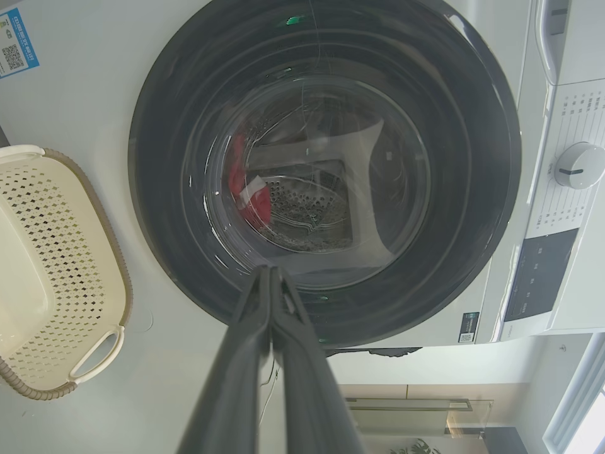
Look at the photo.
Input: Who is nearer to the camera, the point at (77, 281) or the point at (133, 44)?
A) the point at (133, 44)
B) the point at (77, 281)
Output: A
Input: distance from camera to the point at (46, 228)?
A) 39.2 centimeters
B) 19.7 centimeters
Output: A
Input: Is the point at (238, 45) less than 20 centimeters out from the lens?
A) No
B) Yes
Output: A
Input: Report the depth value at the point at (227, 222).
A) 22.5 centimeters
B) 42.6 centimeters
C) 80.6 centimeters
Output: B
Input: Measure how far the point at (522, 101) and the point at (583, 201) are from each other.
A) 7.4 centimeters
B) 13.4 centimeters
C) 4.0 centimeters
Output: B
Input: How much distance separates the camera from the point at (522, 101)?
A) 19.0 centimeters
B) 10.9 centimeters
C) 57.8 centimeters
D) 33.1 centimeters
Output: D
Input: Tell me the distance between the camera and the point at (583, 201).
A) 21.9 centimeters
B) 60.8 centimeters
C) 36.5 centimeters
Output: C
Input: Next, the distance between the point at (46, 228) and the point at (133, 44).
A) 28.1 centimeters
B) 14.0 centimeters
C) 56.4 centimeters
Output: A
